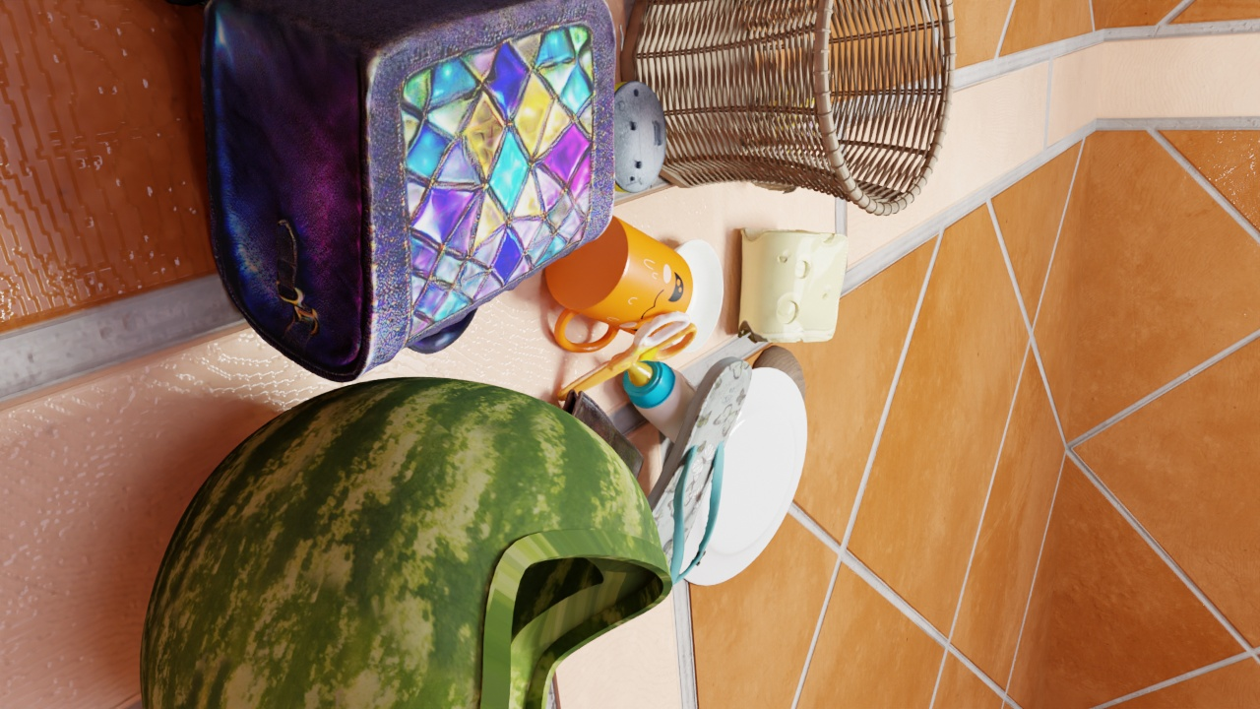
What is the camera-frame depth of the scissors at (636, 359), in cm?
72.2
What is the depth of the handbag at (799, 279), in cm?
93.8
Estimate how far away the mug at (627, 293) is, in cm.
71.4
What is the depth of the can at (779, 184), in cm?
89.3
